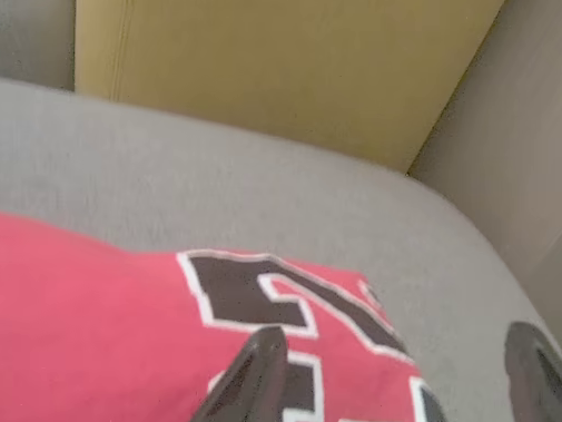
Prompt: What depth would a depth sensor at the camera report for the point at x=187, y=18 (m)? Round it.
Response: About 0.43 m

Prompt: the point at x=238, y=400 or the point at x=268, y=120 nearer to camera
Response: The point at x=238, y=400

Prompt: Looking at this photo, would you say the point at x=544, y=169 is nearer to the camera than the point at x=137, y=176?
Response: No

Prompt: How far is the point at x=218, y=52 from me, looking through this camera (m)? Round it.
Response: About 0.44 m

